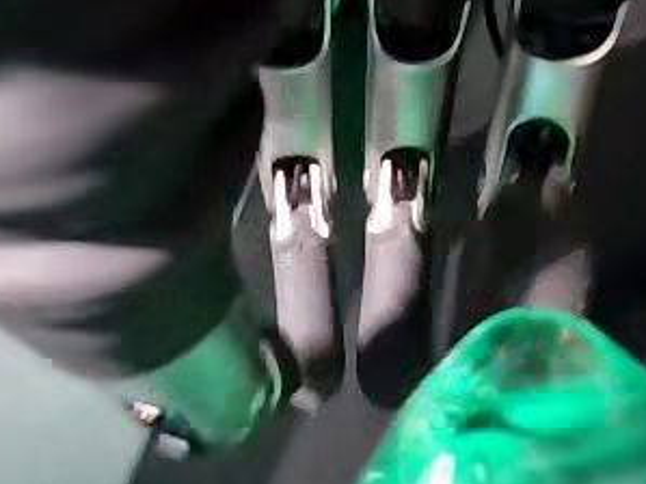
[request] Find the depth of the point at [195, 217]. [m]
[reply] 0.069
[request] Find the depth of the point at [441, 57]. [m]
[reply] 0.116
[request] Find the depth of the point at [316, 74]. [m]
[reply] 0.120
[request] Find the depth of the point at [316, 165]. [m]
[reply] 0.128
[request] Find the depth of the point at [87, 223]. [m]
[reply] 0.062
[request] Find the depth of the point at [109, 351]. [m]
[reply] 0.077
